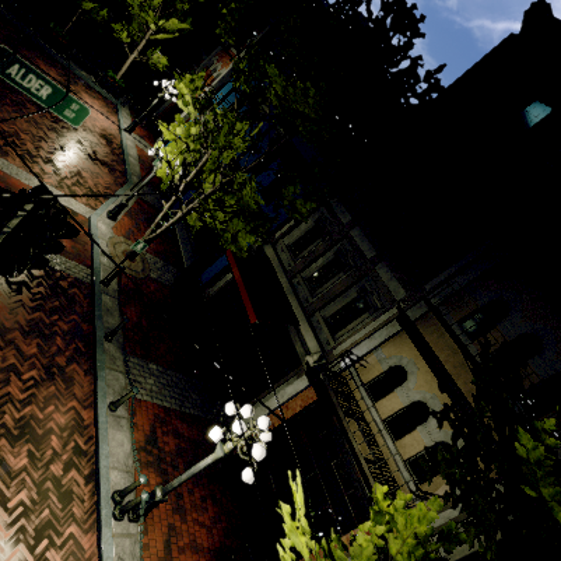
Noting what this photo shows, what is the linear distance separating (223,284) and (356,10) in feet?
32.7

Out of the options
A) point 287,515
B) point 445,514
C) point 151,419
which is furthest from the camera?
point 151,419

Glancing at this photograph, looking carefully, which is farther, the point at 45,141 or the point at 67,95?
the point at 45,141

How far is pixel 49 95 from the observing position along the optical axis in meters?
7.09

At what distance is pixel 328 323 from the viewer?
13435mm

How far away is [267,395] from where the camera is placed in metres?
13.6

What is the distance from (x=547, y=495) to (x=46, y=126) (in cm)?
1811

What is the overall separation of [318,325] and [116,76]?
1904 centimetres

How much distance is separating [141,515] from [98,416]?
2392 millimetres

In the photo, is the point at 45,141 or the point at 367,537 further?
the point at 45,141

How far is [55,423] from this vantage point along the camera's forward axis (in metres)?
9.25

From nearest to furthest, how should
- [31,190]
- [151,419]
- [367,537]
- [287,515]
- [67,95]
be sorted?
[31,190]
[287,515]
[67,95]
[367,537]
[151,419]

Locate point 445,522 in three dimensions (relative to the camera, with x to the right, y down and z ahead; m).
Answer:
(3.16, 4.64, 9.70)

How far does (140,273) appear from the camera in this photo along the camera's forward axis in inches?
590

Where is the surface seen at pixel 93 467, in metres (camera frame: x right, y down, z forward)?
(-3.91, 3.81, 9.41)

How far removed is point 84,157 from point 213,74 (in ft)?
35.1

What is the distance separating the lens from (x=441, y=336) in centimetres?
1146

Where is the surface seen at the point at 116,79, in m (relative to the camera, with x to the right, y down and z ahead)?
(-9.24, -11.38, 23.36)

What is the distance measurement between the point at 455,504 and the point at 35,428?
296 inches

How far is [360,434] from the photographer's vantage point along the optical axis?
11.7 m

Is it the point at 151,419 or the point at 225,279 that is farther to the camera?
the point at 225,279

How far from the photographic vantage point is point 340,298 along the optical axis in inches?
532

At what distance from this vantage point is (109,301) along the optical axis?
12.8 meters
